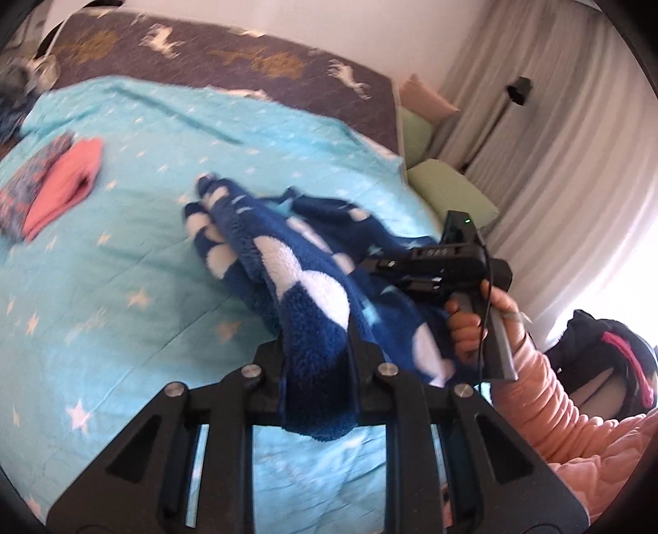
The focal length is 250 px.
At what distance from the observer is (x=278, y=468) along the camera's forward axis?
137 millimetres

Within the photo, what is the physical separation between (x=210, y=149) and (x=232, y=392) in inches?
21.25

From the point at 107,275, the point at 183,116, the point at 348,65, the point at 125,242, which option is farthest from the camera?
the point at 348,65

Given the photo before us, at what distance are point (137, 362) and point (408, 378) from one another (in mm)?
203

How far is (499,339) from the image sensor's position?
0.613 feet

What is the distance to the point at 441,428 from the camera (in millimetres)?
61

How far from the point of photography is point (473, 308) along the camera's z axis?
0.219 metres

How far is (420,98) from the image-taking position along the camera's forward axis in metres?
1.168

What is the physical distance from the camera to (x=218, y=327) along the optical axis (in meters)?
0.214

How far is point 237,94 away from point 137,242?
812mm

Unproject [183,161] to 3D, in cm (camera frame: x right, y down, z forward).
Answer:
(-24.9, -18.7, 39.9)

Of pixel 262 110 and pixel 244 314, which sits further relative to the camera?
pixel 262 110

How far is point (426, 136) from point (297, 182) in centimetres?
127.1

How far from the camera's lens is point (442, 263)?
0.745ft

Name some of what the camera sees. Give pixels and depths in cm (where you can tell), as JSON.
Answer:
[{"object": "dark deer-print cover", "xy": [247, 54], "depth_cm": 81.9}, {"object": "dark blue fleece garment", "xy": [296, 263]}, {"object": "turquoise star-print bedspread", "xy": [123, 288], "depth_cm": 19.7}]

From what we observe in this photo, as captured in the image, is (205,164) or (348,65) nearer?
(205,164)

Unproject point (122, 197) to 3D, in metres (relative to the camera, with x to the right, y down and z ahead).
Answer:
(-0.284, -0.094, 0.281)

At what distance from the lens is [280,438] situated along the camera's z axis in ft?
0.512
